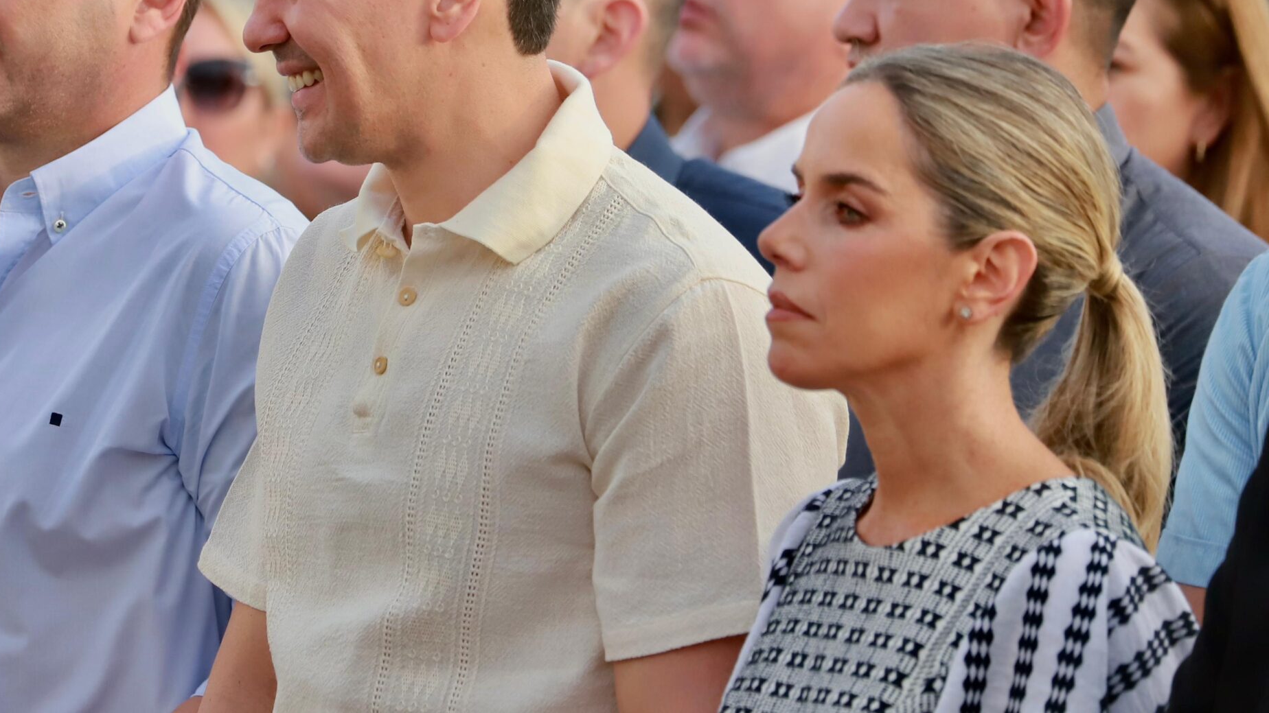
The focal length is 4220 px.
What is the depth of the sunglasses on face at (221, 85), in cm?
1010.2
